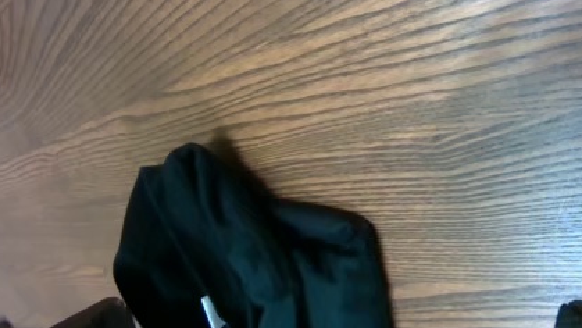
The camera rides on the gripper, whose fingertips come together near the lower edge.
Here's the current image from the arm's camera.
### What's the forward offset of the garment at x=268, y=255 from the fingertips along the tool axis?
around 0.156 m

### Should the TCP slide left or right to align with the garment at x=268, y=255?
left

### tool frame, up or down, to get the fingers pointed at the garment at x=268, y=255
down

